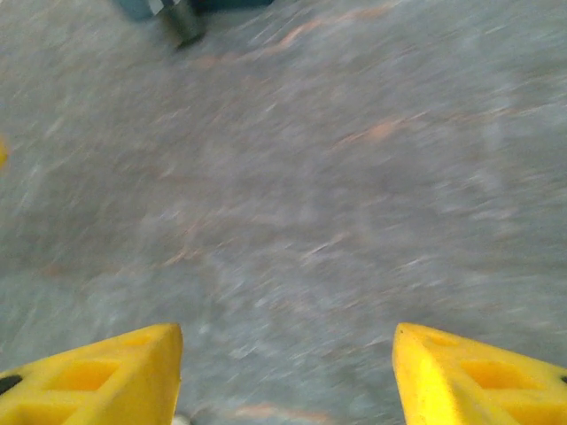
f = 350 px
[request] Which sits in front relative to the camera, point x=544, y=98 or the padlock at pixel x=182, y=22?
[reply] point x=544, y=98
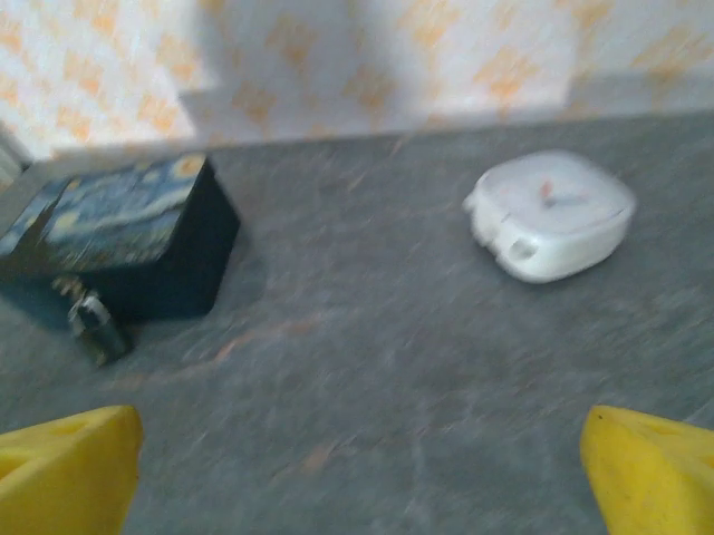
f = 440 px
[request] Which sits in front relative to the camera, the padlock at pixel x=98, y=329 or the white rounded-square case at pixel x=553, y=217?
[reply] the white rounded-square case
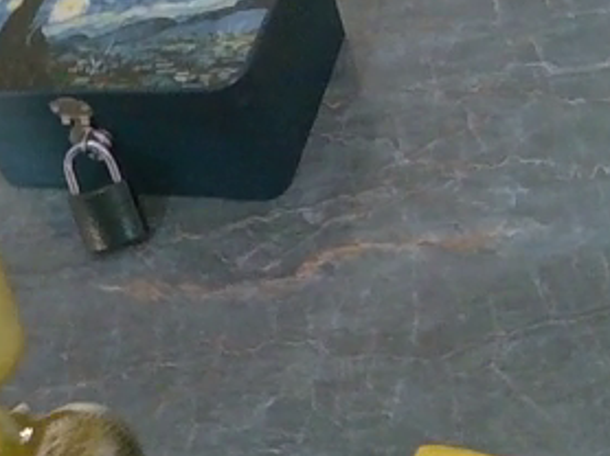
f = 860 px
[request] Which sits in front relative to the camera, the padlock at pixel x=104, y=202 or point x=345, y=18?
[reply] the padlock at pixel x=104, y=202
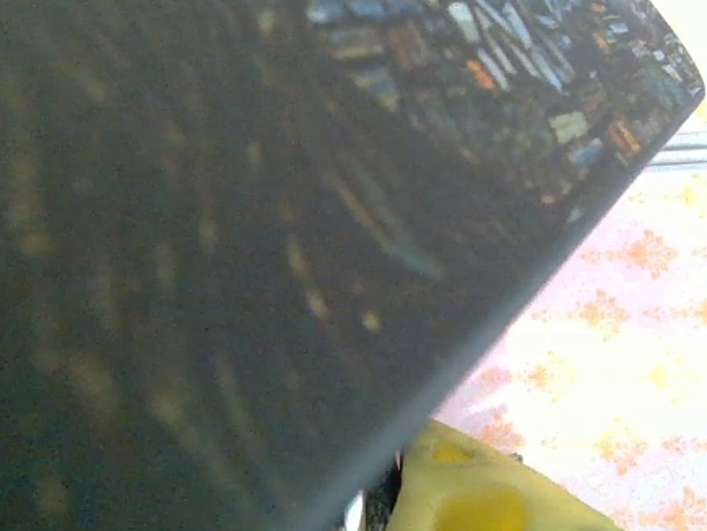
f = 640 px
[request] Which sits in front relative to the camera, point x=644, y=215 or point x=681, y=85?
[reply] point x=681, y=85
